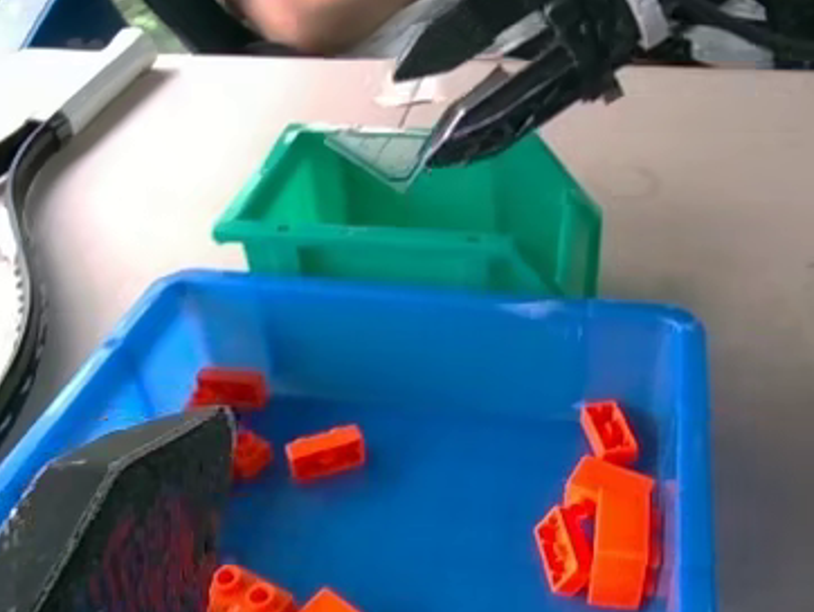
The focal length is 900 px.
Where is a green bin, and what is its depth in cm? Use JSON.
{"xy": [450, 244], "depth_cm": 35.1}
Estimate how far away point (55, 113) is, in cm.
63.0
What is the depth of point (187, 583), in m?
0.09
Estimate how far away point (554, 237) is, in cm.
44.9
